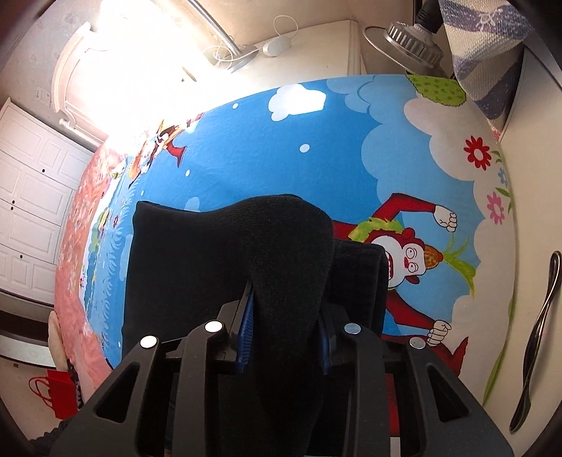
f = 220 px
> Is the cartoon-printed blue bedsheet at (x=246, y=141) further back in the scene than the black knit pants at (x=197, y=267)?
Yes
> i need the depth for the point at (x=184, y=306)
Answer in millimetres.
176 millimetres
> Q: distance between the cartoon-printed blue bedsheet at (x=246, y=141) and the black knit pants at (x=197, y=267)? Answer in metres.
0.200 metres
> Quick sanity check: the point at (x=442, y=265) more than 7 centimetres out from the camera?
Yes
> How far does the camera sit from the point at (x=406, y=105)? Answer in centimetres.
19.6 centimetres
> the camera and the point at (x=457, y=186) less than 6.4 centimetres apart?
No
